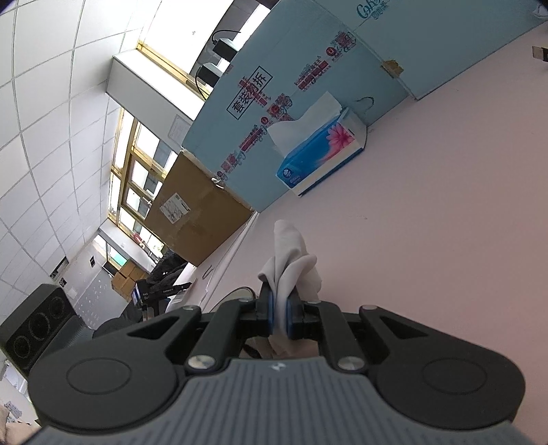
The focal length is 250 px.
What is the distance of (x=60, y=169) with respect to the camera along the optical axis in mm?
2229

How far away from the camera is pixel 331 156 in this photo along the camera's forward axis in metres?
0.38

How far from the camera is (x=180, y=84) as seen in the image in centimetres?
220.6

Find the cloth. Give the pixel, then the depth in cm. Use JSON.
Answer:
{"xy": [291, 259], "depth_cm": 14.6}

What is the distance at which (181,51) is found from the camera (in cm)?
246.4

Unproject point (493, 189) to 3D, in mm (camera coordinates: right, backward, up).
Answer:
(137, -115, 23)

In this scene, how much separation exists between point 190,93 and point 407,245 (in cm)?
265.2

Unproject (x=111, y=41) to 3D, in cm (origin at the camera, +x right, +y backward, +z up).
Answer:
(-156.5, -153.1, 176.1)

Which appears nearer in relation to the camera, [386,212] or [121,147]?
[386,212]

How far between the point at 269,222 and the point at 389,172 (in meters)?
0.31

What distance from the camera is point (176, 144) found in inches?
91.09

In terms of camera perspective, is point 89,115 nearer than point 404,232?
No

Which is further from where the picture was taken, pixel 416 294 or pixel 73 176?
pixel 73 176

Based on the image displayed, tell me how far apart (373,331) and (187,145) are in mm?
649

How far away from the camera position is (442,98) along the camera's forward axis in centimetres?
24.6

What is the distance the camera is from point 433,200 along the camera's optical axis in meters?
0.16

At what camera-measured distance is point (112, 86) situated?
2007 mm

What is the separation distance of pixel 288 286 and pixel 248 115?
0.47 metres
